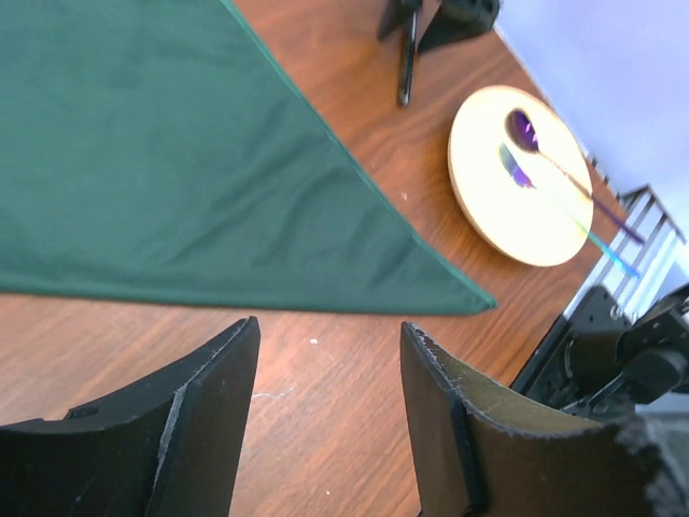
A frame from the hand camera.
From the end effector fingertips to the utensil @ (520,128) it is 41 cm.
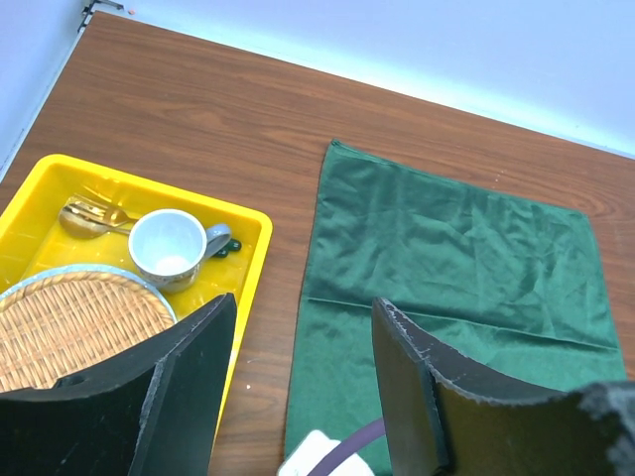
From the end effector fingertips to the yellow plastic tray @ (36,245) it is 38 cm.
